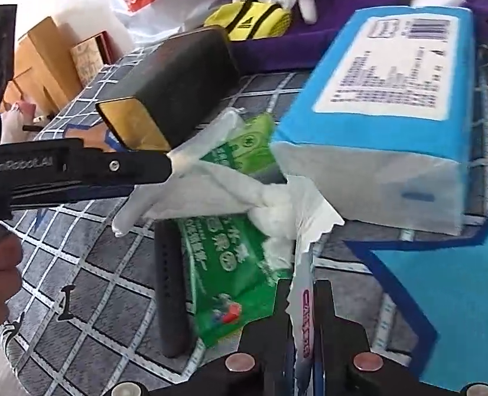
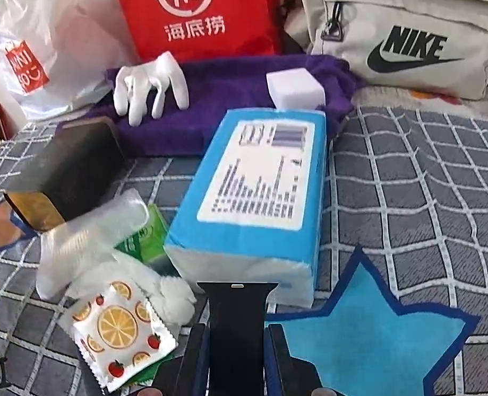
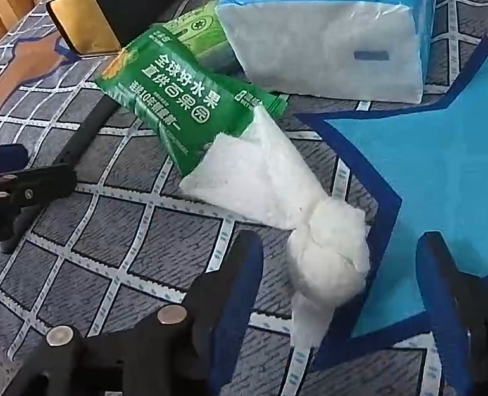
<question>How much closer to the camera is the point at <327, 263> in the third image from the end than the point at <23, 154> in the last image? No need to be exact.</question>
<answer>71 millimetres.</answer>
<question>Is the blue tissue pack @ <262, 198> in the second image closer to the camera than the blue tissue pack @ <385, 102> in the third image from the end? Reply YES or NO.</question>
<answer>NO.</answer>
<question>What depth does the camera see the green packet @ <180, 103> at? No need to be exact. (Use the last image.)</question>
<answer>192 millimetres.</answer>
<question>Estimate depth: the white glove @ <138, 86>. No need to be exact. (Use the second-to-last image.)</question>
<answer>420 millimetres.</answer>
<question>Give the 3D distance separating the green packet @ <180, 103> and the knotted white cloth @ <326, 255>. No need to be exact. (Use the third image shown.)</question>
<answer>120 millimetres.</answer>
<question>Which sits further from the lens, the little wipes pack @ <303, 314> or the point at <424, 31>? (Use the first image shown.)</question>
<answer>The point at <424, 31>.</answer>
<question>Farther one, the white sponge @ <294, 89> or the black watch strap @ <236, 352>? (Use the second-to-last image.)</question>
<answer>The white sponge.</answer>
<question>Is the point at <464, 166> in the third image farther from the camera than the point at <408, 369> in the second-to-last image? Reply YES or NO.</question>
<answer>NO.</answer>
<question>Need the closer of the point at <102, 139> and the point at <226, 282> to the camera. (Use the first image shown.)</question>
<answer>The point at <226, 282>.</answer>
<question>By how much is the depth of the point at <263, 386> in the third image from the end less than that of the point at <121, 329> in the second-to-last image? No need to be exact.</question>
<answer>112 millimetres.</answer>
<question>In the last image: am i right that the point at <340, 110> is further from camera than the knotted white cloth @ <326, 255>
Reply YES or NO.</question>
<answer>YES.</answer>
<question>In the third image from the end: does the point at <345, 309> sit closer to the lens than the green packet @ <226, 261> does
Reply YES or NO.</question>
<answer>YES.</answer>
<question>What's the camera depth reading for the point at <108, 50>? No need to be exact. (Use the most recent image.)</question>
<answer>293 millimetres.</answer>
